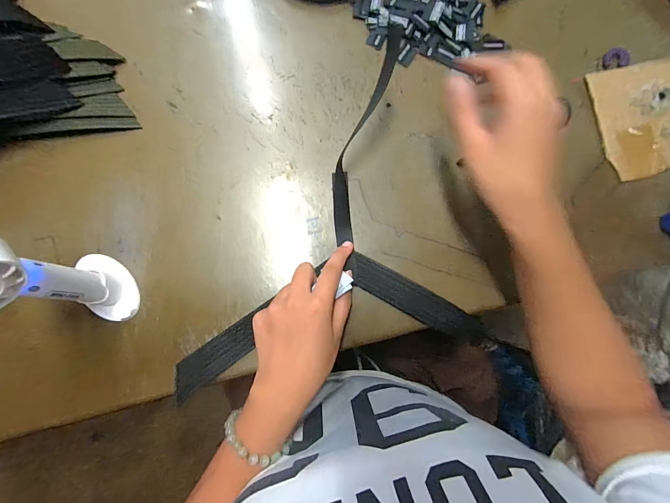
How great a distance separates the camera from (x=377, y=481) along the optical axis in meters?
0.220

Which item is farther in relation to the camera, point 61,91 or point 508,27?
point 508,27

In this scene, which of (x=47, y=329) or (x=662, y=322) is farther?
(x=662, y=322)

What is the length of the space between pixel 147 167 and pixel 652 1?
60.7 centimetres

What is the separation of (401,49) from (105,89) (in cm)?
31.5

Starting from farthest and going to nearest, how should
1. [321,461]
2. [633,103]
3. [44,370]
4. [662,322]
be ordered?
[662,322] → [633,103] → [44,370] → [321,461]

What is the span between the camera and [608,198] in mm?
374

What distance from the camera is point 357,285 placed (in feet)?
1.078

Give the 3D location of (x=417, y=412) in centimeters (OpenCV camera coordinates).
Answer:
(7.1, 13.9, 28.0)

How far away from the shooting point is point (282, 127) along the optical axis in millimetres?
347

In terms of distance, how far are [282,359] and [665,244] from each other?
0.428 m

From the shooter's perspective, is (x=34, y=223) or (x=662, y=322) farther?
(x=662, y=322)

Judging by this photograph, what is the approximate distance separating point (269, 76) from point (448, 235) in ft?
0.843

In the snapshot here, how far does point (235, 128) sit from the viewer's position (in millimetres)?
340

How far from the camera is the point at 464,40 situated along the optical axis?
36.5cm

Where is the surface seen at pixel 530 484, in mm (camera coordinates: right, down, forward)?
(117, 139, 194)

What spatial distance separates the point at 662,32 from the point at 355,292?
474mm

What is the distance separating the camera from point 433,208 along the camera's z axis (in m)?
0.348

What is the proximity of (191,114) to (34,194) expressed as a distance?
0.171 metres

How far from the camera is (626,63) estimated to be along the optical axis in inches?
14.87

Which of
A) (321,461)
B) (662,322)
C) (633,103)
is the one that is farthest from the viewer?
(662,322)

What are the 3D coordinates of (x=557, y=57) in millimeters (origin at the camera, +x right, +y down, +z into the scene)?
(259, -225, 379)

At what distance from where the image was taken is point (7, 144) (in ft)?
1.015
